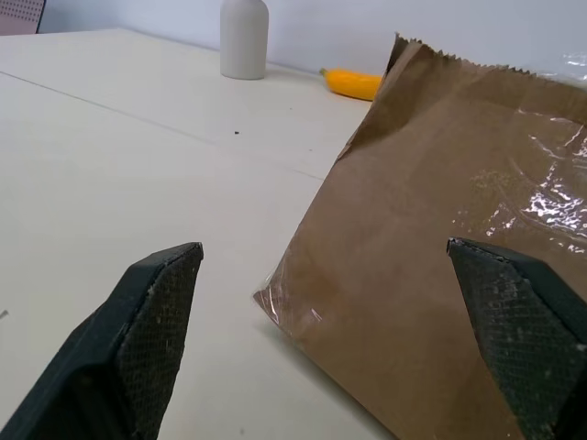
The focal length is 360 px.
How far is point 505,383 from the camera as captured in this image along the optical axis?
7.7 centimetres

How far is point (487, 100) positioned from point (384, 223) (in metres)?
0.061

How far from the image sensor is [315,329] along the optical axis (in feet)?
0.468

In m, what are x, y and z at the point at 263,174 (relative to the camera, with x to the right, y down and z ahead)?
(-0.021, -0.039, 0.321)

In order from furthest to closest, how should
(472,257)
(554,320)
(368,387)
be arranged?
(368,387) > (472,257) > (554,320)

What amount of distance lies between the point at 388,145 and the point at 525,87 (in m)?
0.052

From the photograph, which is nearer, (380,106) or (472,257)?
(472,257)

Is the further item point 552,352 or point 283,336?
point 283,336

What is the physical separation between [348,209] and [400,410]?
7.6cm

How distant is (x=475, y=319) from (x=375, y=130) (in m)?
0.089

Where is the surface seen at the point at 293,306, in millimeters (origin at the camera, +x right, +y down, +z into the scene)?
(2, 37, 150)

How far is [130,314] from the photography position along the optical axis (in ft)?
0.209

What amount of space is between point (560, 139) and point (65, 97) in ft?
1.625

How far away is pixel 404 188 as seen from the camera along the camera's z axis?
14.2 centimetres

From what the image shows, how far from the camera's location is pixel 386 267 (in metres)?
0.137

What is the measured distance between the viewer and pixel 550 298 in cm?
6.6

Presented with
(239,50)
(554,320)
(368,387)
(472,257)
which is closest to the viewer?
(554,320)

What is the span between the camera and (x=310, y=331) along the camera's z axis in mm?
143

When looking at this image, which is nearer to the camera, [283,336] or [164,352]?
[164,352]

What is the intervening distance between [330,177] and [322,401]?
0.094m

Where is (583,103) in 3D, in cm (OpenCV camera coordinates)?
(10.3, -4.0, 12.4)

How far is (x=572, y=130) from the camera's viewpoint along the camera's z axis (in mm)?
126

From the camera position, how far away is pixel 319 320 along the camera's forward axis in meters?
0.143
